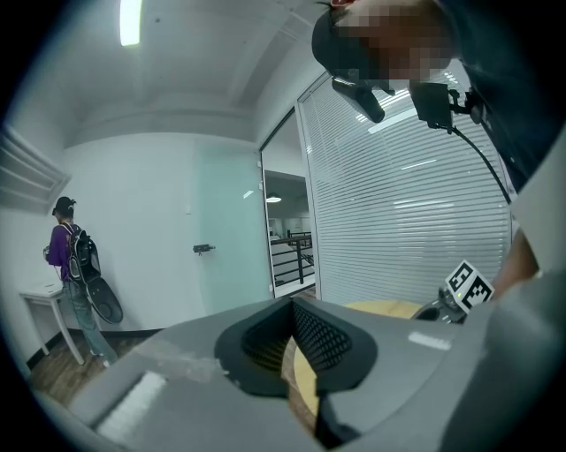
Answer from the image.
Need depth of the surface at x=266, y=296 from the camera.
66.3 inches
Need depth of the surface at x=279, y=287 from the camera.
82.0 inches
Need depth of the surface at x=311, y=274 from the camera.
107.0 inches
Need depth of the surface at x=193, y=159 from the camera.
51.0 inches
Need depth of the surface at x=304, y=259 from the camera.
107.0 inches
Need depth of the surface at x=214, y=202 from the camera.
55.8 inches
